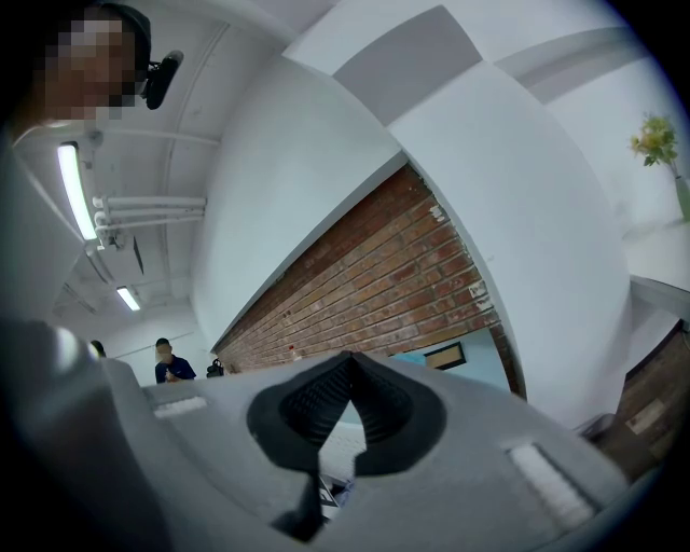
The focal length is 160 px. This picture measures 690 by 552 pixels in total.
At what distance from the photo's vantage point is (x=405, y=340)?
2.212 ft

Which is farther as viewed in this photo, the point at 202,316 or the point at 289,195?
the point at 202,316

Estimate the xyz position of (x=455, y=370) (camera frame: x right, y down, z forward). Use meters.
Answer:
(0.323, 0.294, 0.396)

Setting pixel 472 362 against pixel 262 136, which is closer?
pixel 472 362

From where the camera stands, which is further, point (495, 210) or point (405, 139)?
point (405, 139)

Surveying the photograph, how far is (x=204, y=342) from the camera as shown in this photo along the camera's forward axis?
3.06 metres

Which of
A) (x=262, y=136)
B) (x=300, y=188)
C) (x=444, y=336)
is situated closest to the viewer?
(x=444, y=336)

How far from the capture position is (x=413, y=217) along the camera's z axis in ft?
1.89

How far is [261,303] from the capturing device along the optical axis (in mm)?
1291

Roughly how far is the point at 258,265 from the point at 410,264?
2.887ft

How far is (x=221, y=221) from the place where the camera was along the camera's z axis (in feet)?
4.08

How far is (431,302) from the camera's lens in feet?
1.94

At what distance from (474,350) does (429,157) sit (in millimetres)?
585

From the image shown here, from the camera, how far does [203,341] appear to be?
3097mm

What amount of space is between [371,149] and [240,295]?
1.35m

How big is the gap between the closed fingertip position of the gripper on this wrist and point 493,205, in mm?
446

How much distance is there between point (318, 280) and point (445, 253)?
631mm

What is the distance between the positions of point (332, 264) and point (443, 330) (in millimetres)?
583

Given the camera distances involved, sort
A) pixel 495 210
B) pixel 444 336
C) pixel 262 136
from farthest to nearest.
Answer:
1. pixel 262 136
2. pixel 444 336
3. pixel 495 210

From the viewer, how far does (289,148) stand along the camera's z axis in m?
0.68

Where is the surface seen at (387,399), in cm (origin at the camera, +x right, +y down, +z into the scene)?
(2.0, 6.4, 6.9)

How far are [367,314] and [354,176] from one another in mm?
589

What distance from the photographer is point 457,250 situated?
0.52m

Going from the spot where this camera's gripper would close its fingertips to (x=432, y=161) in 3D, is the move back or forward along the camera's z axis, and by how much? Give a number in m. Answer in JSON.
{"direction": "forward", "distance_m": 0.239}

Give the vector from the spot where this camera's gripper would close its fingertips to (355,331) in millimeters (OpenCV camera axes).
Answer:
(45, 251, 705)

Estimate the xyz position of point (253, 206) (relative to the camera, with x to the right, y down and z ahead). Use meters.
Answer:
(-0.588, -0.414, 0.902)

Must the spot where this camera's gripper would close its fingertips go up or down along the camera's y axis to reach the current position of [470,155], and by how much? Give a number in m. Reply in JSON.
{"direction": "up", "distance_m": 0.338}
